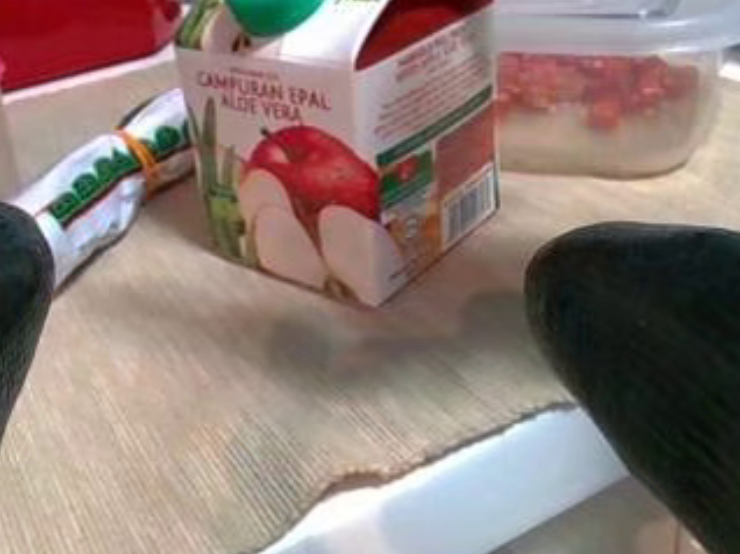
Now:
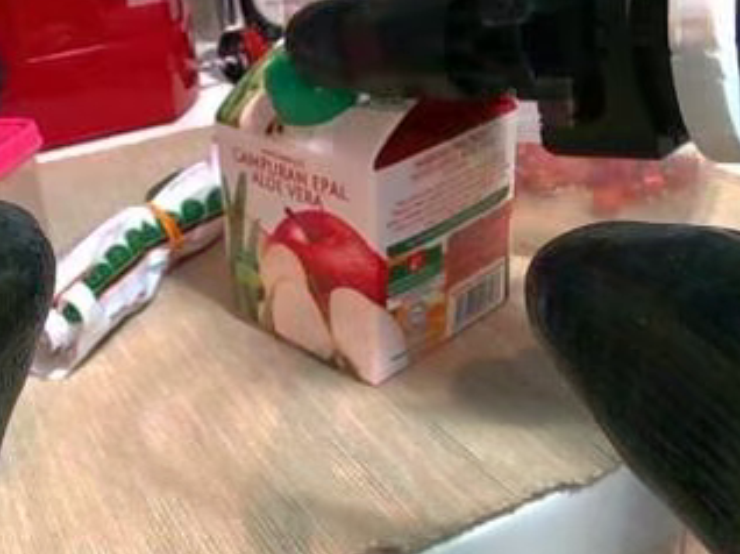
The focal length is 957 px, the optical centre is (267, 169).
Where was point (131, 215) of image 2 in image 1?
[101, 143]
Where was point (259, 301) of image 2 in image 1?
[240, 235]
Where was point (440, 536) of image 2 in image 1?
[423, 459]
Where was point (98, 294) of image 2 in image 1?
[65, 224]
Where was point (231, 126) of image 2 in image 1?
[193, 49]
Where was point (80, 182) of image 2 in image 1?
[49, 116]
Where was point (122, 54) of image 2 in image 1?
out of view
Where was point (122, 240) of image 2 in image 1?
[91, 169]
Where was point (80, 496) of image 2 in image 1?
[46, 432]
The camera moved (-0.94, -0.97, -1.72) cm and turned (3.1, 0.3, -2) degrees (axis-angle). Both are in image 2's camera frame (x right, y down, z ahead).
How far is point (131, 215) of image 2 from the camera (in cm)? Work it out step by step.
Match in image 1: (101, 143)
Lens distortion: small
With the camera's turn undone = (101, 143) rotated by (-3.1, -0.3, 2) degrees = (96, 189)
Parallax in x = 96 - 131 = -35 px
Pixels from centre = 96 - 267 = -171 px
Depth = (focal length · move right - pixels from centre · move ahead) / parallax = (957 · (-0.94) - (-171) · (-1.72)) / (-35) = (-899.58 - 294.12) / (-35) = -1193.7 / (-35) = 34.1 cm
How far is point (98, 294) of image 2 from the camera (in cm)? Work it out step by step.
Match in image 1: (65, 224)
Lens distortion: small
With the camera's turn undone = (65, 224) rotated by (-3.1, -0.3, 2) degrees = (56, 269)
Parallax in x = 56 - 98 = -42 px
Pixels from centre = 56 - 267 = -211 px
Depth = (focal length · move right - pixels from centre · move ahead) / parallax = (957 · (-0.94) - (-211) · (-1.72)) / (-42) = (-899.58 - 362.92) / (-42) = -1262.5 / (-42) = 30.1 cm
